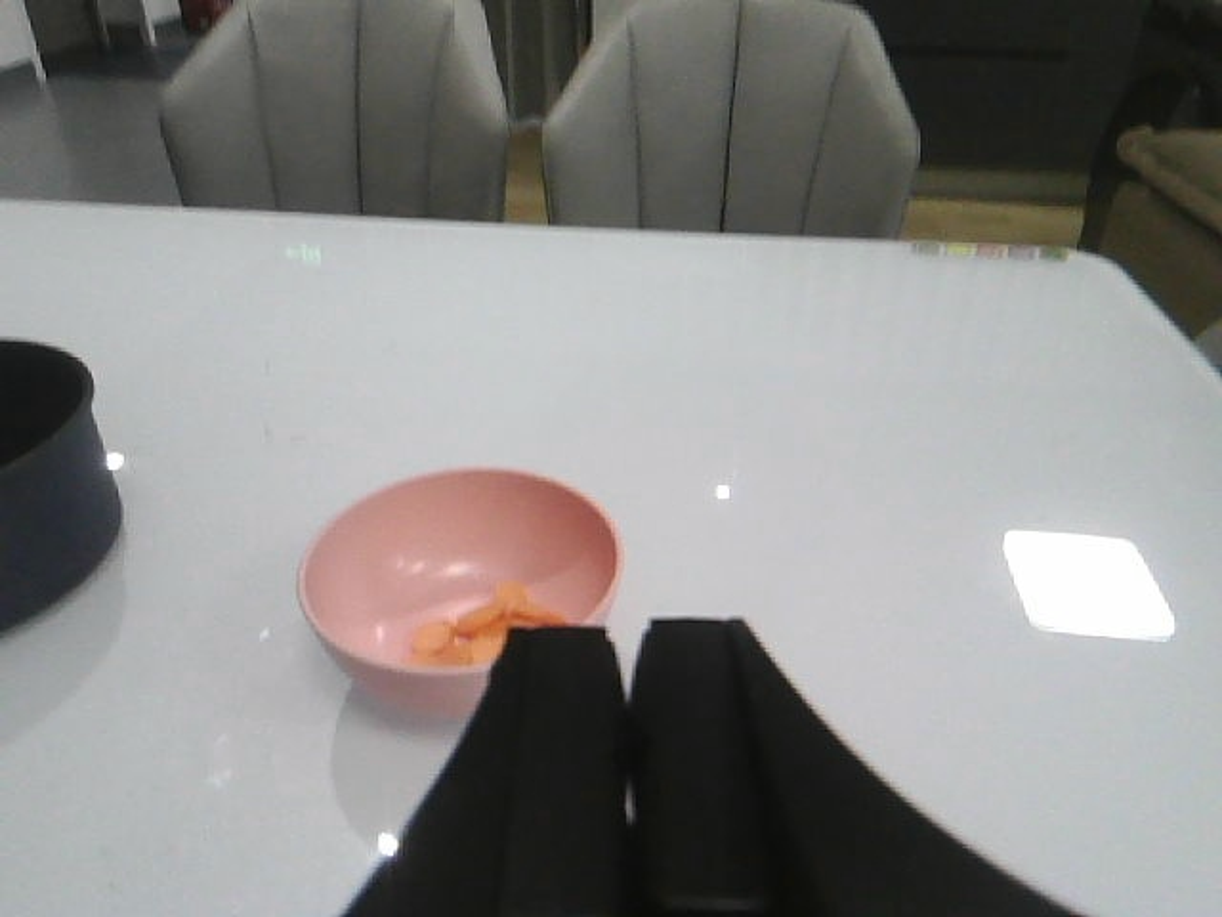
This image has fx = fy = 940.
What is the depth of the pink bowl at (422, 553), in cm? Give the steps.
Real span: about 13.1 cm
Opposite edges: (336, 659), (578, 495)
Span in the image = sqrt((578 - 336)^2 + (659 - 495)^2) = 292 px
Depth = focal length * real span / span in the image = 940 * 13.1 / 292 = 42.2 cm
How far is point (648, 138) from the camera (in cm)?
127.2
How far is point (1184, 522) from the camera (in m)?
0.530
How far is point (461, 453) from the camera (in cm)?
57.5
